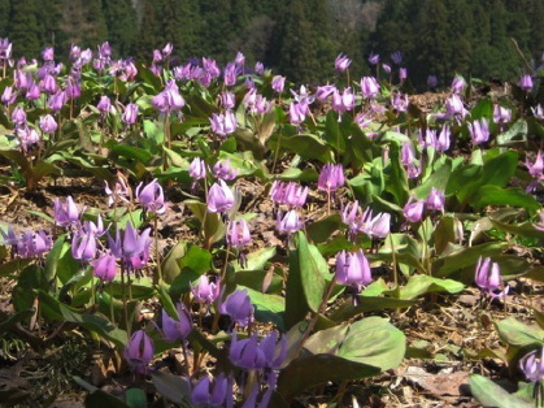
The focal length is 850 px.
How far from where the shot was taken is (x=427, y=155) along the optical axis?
11.0 ft

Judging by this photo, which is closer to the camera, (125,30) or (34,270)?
(34,270)

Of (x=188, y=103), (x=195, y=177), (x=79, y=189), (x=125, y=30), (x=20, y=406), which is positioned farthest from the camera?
(x=125, y=30)

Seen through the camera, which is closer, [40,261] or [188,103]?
[40,261]

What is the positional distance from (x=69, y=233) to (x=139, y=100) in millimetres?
2050

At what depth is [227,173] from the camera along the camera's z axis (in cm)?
280

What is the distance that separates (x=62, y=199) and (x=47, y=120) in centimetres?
35

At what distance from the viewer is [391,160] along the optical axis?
10.1 feet

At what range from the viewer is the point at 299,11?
48.3 m

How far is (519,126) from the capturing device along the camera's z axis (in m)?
4.04

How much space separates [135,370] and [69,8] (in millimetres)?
55065

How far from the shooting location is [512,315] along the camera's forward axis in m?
2.49

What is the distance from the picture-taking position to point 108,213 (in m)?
2.94

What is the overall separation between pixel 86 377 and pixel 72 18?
5460 centimetres

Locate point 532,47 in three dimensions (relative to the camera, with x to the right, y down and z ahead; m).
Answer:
(13.59, -8.18, 45.83)

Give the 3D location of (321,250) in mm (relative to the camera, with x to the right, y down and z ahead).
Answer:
(149, 141, 2624)

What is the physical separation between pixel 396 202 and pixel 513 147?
1.20m

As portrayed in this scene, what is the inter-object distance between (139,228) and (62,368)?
75 centimetres

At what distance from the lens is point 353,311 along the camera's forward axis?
2.00m

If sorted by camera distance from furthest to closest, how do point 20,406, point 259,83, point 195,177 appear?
point 259,83, point 195,177, point 20,406

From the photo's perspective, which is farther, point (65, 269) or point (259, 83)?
point (259, 83)

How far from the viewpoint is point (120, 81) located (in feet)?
16.1

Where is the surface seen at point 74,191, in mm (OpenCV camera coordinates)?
(-809, -51, 3450)
